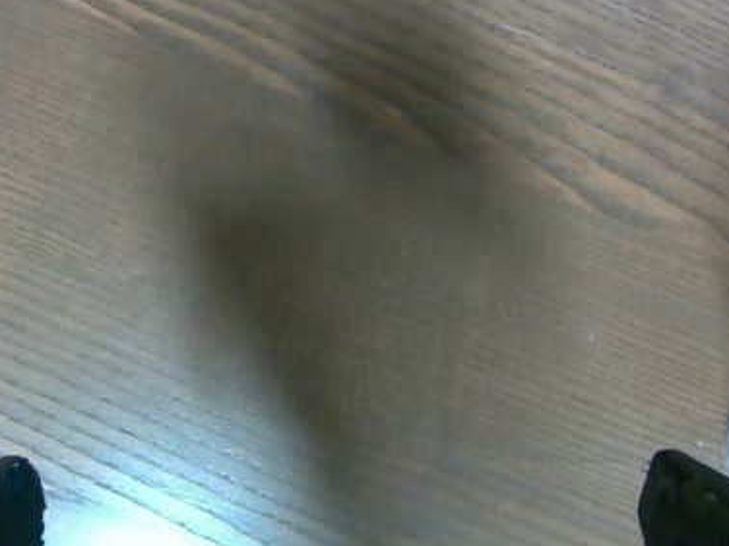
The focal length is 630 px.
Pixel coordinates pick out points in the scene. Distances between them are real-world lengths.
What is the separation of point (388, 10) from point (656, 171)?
0.465 ft

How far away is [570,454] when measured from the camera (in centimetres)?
26.5

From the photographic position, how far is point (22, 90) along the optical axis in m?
0.25

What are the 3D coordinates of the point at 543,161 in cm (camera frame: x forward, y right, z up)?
(28.3, 7.9, 5.0)

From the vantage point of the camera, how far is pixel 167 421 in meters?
0.24

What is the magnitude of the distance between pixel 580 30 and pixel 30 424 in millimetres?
292

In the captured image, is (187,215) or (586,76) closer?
(187,215)

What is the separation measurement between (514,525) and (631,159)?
168 mm

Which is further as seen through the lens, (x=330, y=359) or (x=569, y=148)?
(x=569, y=148)

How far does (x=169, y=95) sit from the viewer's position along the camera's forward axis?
258 millimetres

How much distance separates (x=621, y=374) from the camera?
0.28 m

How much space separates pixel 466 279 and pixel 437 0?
0.422 feet

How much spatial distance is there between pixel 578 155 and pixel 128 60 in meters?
0.20

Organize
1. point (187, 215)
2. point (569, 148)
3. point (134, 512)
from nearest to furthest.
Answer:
point (134, 512)
point (187, 215)
point (569, 148)

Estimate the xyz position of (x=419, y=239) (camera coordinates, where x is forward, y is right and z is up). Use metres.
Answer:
(0.268, 0.023, 0.014)

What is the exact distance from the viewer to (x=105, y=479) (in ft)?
0.76

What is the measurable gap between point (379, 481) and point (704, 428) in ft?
0.47

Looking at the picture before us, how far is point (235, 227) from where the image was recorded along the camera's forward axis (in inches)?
10.01

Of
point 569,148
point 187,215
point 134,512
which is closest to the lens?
point 134,512

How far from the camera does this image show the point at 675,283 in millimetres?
286

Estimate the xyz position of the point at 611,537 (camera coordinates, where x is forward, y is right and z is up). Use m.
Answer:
(0.263, 0.100, -0.108)

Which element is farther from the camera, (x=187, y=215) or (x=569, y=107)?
(x=569, y=107)

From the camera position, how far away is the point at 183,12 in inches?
10.40
